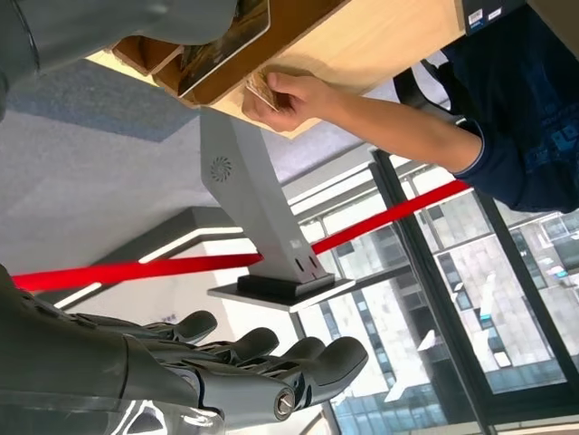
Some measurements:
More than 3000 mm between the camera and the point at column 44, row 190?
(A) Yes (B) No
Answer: B
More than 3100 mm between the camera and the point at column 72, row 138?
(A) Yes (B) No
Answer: B
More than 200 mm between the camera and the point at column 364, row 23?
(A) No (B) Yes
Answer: B
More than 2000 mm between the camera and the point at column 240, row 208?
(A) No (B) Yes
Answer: A
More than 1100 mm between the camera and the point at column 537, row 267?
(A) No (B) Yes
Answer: B
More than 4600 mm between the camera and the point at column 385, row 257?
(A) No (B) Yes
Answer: A
